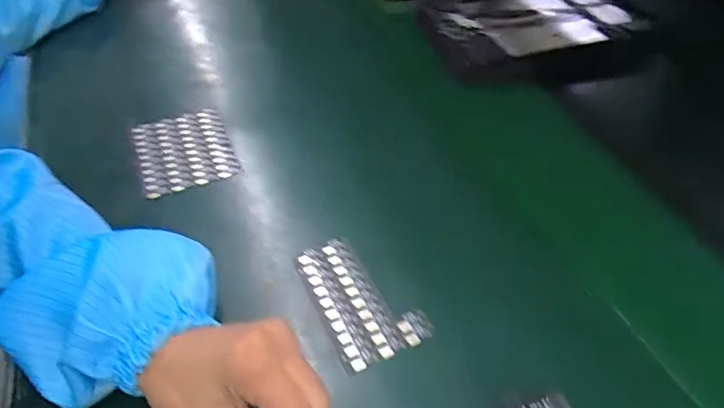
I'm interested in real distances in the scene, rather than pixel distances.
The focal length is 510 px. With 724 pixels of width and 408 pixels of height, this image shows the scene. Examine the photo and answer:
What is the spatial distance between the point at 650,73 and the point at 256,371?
22.54 inches

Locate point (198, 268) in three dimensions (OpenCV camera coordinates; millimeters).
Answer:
(-106, 42, 328)

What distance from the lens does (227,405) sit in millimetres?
257

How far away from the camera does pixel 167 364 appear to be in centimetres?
26.4

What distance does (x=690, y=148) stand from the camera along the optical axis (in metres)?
0.745

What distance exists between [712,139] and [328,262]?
2.143 feet

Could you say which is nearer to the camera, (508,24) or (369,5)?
(508,24)

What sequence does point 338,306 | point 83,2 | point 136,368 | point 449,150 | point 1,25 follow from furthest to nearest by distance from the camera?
point 449,150 > point 83,2 > point 1,25 > point 338,306 > point 136,368

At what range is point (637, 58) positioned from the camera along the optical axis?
56.8 centimetres

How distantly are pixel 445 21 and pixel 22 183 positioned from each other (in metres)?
0.450

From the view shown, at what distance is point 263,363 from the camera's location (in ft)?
0.817

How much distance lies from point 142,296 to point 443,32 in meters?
0.452

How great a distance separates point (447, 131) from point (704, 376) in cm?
58.3

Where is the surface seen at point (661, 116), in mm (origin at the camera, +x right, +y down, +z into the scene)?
(414, -121, 701)

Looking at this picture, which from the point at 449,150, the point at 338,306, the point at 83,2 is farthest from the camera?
the point at 449,150

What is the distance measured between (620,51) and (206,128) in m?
0.456

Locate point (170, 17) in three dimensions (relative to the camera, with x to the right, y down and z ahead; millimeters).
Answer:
(-299, -291, 793)

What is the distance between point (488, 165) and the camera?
0.870m

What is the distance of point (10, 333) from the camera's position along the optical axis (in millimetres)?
290

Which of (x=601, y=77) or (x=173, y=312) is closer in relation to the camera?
(x=173, y=312)

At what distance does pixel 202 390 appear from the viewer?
9.78 inches

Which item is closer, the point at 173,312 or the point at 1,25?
the point at 173,312

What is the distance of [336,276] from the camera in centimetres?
36.6
